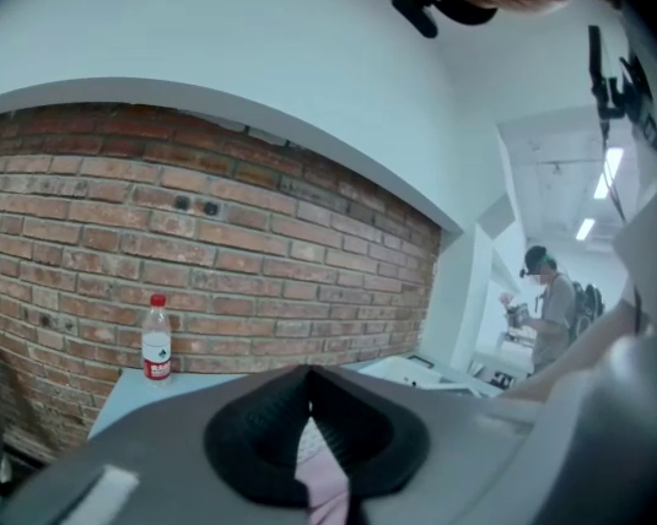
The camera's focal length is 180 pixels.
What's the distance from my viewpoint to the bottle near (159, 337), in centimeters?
27.3 cm

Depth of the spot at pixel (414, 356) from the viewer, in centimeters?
81.2 cm

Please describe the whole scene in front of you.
A plastic bottle with a red cap stands on a light surface in front of a red brick wall. To the right, a person wearing a dark cap stands in a bright white room with ceiling lights. A black gripper part and a grey surface fill the foreground.

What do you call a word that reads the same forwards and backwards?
A palindrome

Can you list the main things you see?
Bottle, brick wall, table, person, ceiling lights, black gripper

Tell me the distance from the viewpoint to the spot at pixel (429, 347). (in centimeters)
90.5 cm

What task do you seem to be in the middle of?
It isn't clear, but the gripper may be holding or moving something pinkish near its jaws.

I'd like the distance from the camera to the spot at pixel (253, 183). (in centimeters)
44.7 cm

